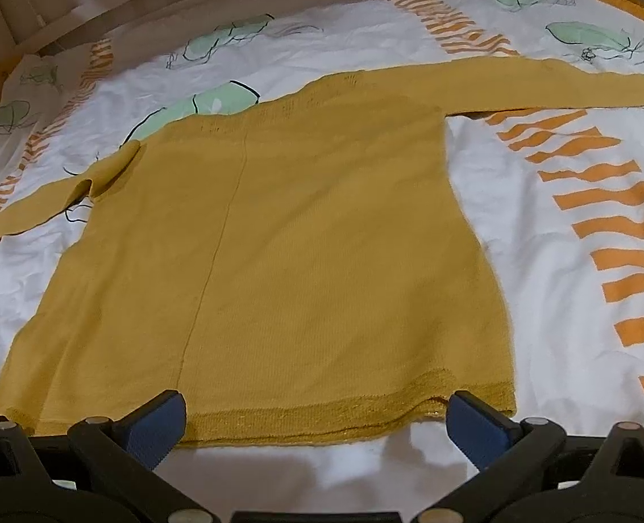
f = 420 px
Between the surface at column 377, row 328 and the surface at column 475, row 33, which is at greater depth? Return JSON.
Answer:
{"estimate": "surface at column 475, row 33"}
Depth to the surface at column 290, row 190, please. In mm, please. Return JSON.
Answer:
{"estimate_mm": 341}
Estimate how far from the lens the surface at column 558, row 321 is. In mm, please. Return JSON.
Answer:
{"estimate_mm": 202}
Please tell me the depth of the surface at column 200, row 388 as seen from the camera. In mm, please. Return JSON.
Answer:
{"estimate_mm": 222}
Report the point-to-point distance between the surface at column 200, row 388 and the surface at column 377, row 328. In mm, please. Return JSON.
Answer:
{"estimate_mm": 103}
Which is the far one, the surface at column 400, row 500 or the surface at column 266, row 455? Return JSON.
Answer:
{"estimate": "surface at column 266, row 455"}
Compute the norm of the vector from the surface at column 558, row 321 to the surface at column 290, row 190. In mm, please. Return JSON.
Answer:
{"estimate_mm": 225}
